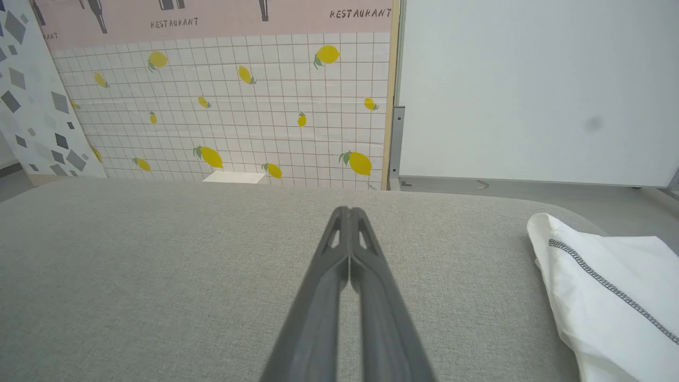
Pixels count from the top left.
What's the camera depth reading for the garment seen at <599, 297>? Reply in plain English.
Close to 8.5 inches.

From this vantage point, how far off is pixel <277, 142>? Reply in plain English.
That's 37.8 inches.

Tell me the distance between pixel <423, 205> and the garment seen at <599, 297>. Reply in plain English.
roughly 8.6 inches

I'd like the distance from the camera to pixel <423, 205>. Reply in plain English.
15.8 inches, roughly.

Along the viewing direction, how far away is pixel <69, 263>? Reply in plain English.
I'd estimate 11.6 inches.

